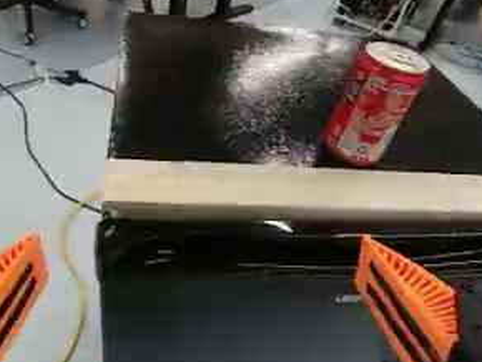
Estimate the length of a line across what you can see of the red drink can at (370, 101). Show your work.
Real size ~ 5.7 cm
Edge pixels: (344, 86), (402, 120)
Apparent size = sqrt((402 - 344)**2 + (120 - 86)**2) = 67 px
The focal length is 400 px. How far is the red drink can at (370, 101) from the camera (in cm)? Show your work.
Depth = focal length * real size / apparent size = 400 * 5.7 / 67 = 34.0 cm
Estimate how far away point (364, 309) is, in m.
0.374
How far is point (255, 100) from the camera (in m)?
0.462
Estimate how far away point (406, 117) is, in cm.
47.7
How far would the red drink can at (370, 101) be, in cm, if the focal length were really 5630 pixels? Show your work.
Depth = focal length * real size / apparent size = 5630 * 5.7 / 67 = 479.0 cm
